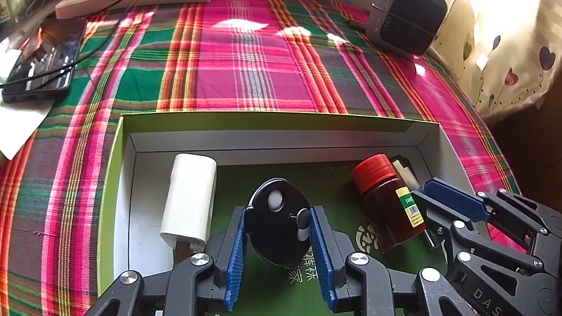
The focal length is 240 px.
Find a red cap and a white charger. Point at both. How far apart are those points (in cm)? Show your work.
Red cap: at (374, 172), depth ≈ 14.0 cm
White charger: at (189, 198), depth ≈ 9.6 cm
Difference across the image ≈ 9.7 cm
Depth difference = 14.0 - 9.6 = 4.4 cm
Distance = sqrt(difference across the image^2 + depth difference^2) = sqrt(9.7^2 + 4.4^2) = 10.7 cm
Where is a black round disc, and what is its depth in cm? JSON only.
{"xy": [277, 230], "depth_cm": 10.9}
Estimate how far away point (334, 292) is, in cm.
6.5
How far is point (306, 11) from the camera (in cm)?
34.3
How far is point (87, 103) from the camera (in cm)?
14.7
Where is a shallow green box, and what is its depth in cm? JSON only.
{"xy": [277, 117], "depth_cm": 13.8}
